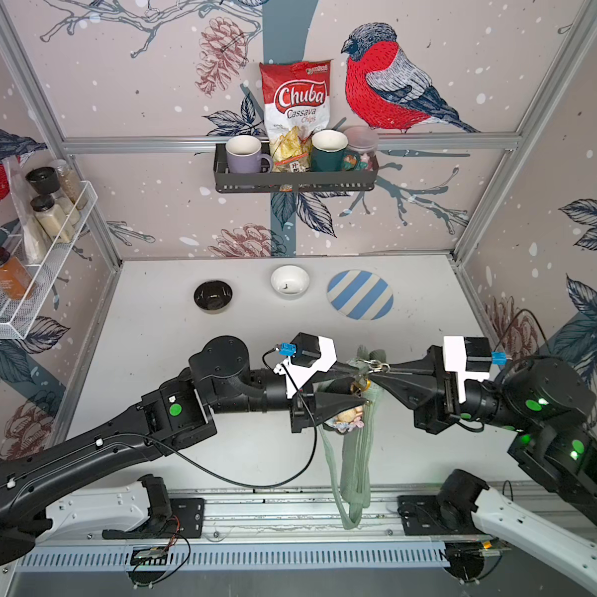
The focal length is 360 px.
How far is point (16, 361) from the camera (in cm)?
81.2
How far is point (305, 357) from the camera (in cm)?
41.3
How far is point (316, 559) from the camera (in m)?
0.706
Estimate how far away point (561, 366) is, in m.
0.414
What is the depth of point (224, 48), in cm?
81.6
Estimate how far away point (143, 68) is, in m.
0.826
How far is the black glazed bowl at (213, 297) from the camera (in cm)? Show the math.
Actual size ~ 11.5 cm
Opposite edges: (193, 297), (233, 297)
Apparent size = 233 - 193 = 40 px
Distance from the camera = focal length * actual size / apparent size = 360 * 11.5 / 40 = 103.5 cm
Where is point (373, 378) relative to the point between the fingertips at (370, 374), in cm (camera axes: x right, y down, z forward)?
0.3, 0.4, -0.3
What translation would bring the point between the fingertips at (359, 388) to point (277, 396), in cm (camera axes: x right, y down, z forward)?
-11.5, 0.0, -3.3
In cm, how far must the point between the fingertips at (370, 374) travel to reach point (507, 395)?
16.0
